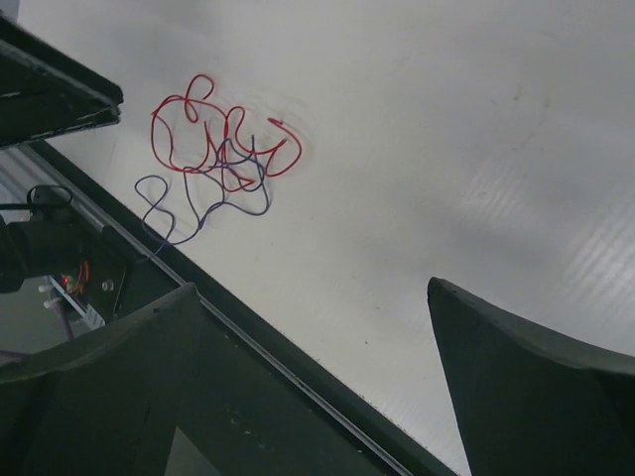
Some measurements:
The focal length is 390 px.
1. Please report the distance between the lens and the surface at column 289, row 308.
Estimated at 0.319 metres.
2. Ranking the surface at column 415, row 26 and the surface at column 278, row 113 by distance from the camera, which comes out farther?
The farther one is the surface at column 278, row 113.
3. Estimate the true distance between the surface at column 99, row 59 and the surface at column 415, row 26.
It comes to 0.345 metres.
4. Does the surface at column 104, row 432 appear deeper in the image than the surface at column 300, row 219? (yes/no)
No
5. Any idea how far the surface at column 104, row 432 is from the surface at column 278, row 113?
Around 0.268 metres, point to point.
